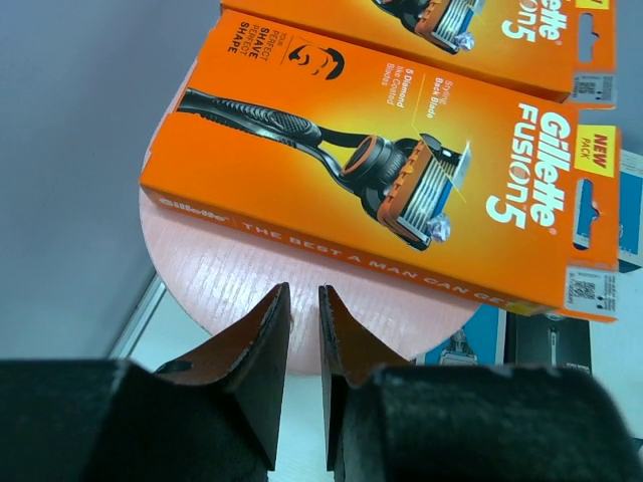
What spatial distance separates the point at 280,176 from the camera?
15.7cm

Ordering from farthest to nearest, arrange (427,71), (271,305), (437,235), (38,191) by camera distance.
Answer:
(38,191) → (427,71) → (437,235) → (271,305)

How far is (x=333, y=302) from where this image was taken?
0.391 ft

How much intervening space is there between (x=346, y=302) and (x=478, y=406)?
0.138m

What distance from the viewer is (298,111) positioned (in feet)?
0.551

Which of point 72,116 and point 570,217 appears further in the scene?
point 72,116

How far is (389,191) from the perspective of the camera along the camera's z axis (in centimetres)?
15.9

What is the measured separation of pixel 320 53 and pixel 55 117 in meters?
0.221

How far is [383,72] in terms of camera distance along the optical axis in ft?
0.584

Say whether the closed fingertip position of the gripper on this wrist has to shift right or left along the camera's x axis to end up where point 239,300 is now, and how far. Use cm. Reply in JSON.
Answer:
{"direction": "left", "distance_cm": 2.8}

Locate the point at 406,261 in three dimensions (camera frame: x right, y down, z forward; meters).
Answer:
(0.033, 0.006, 0.149)

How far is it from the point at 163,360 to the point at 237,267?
0.388 meters

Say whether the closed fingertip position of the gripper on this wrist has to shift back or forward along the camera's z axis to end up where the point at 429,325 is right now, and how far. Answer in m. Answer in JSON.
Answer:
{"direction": "forward", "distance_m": 0.019}

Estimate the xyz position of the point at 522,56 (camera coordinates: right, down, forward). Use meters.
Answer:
(0.099, -0.092, 0.190)

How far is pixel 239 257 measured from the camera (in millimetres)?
172

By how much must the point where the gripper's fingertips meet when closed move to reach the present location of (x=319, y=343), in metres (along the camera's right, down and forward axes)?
(0.005, 0.022, 0.010)

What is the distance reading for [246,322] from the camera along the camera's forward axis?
0.101 metres

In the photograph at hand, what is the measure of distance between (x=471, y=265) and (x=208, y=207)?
0.341 feet

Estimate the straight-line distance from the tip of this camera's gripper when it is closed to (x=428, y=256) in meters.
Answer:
0.048

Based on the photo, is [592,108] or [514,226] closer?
[514,226]

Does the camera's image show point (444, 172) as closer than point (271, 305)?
No

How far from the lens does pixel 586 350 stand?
485 millimetres

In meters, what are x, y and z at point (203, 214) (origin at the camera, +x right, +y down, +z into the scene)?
(-0.048, -0.013, 0.165)

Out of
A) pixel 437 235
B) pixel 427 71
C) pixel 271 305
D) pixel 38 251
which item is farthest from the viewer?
pixel 38 251

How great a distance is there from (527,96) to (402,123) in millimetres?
63

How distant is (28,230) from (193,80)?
22.7 centimetres

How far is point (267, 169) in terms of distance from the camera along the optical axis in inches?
6.23
